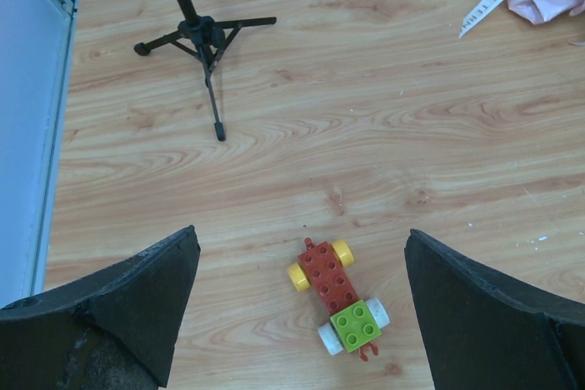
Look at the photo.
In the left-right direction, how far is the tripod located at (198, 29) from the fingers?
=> 4.6 in left
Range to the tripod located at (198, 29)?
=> 15.5 in
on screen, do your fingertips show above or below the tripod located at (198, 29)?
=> below
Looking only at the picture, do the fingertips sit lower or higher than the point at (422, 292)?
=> higher
